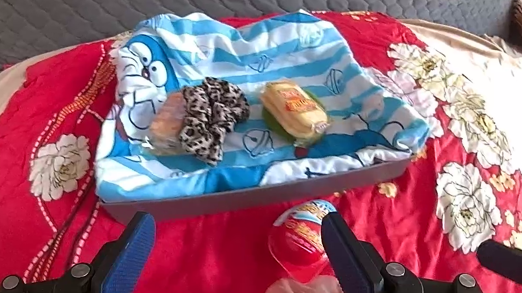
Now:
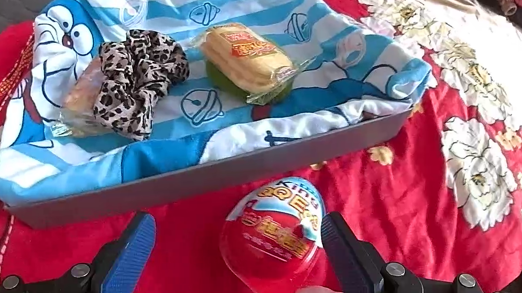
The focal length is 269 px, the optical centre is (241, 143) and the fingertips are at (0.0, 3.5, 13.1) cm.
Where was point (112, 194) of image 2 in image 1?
[194, 201]
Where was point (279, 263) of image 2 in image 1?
[307, 254]
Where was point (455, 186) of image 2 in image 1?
[444, 217]
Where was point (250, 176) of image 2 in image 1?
[292, 197]
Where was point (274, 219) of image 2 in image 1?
[306, 225]
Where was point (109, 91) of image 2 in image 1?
[193, 126]
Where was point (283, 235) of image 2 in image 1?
[311, 235]
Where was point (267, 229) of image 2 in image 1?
[302, 231]
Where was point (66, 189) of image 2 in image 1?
[162, 195]
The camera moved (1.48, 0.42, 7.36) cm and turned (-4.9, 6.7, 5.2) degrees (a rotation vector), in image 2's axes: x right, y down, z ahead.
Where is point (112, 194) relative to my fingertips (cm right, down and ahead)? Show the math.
In image 1: (194, 201)
Lens distortion: too large to triangulate
Depth ~ 14.1 cm
Right of the camera ~ -7.5 cm
Down from the camera ~ 2.9 cm
From the fingertips = (right, down, depth) - fingertips = (-7.5, 2.9, 14.1) - (0.0, 3.5, 13.1) = (-7.5, -0.6, 1.0) cm
Between the fingers? no
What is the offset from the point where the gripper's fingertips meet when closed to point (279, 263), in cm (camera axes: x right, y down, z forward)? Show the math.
In image 1: (307, 254)
Lens distortion: too large to triangulate
Depth ~ 11.7 cm
Right of the camera ~ 1.8 cm
Down from the camera ~ 5.6 cm
From the fingertips = (right, down, depth) - fingertips = (1.8, 5.6, 11.7) - (0.0, 3.5, 13.1) = (1.8, 2.1, -1.4) cm
Between the fingers? maybe
